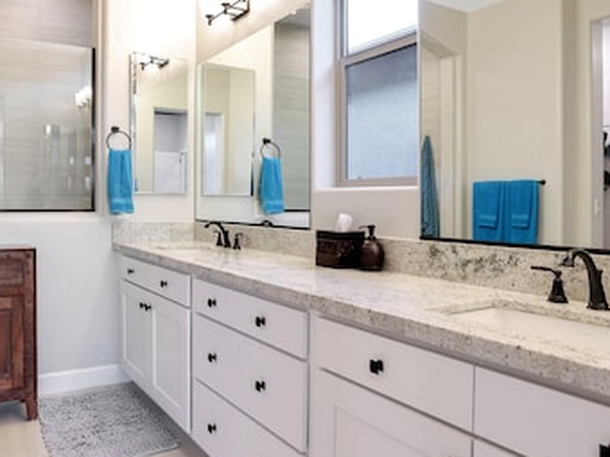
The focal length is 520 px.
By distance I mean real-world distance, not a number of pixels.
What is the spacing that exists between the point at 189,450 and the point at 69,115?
2081mm

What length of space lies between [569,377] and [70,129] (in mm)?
2952

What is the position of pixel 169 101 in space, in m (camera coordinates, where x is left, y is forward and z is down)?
(0.87, 3.15, -0.81)

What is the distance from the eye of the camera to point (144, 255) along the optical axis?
255 cm

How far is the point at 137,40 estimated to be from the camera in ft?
9.94

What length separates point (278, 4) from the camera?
8.39ft

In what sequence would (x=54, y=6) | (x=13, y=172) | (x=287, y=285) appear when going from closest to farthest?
(x=287, y=285) < (x=13, y=172) < (x=54, y=6)

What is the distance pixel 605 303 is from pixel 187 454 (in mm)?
1751

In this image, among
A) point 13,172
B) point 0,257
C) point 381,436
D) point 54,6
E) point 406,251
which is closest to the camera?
point 381,436

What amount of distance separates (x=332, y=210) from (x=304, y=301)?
885 millimetres

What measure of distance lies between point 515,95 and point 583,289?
0.58 metres

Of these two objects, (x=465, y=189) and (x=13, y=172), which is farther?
(x=13, y=172)

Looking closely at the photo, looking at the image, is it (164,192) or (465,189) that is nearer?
(465,189)

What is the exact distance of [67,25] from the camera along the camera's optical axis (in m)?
3.60

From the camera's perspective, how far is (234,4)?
2822 millimetres

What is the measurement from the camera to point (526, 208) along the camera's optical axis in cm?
163

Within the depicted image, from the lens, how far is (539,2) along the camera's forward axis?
1.58 m

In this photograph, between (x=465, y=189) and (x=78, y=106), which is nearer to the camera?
(x=465, y=189)

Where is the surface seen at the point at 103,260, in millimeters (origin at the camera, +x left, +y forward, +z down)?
(1238, 3012, 197)

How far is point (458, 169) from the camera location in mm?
1794

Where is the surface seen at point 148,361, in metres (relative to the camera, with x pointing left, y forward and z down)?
(0.80, 2.54, 0.67)

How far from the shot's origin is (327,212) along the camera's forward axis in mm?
2350

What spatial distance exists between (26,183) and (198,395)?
1746 mm
